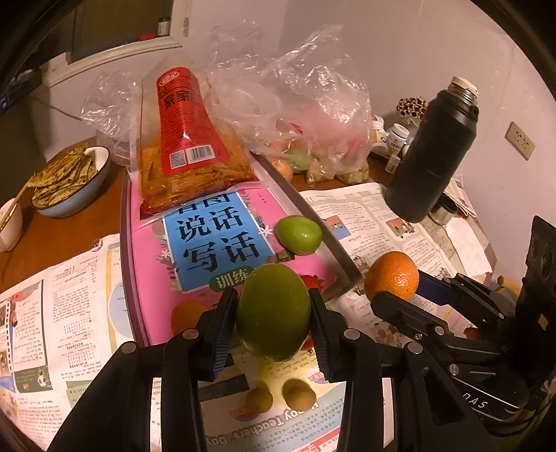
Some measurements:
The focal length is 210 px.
Prompt: Estimate depth: the large green fruit located at (274, 311). [cm]
Response: roughly 9.3 cm

Prompt: How far back from the lens is the tray located at (339, 259) (cm)?
Response: roughly 23.6 cm

Prompt: Which one is more distant from the lens: the orange-coloured fruit located at (186, 315) or the pink book located at (209, 243)?
Response: the pink book

Prompt: What's the length of the vector from the tray located at (339, 259) to the red label located at (188, 146) (cm)?
Response: roughly 23.2 cm

Prompt: farther from camera: the spot at (346, 177) than the black thermos located at (431, 156)? (yes/no)
Response: yes

Prompt: Quick one: depth of the red label located at (188, 146) (cm)?
Response: roughly 24.1 cm

Prompt: Quick one: depth of the smaller green fruit located at (299, 235) (cm)?
Response: roughly 23.1 cm

Prompt: Tell me the distance from the viewpoint to the spot at (223, 96). [cm]
Response: roughly 25.1 cm

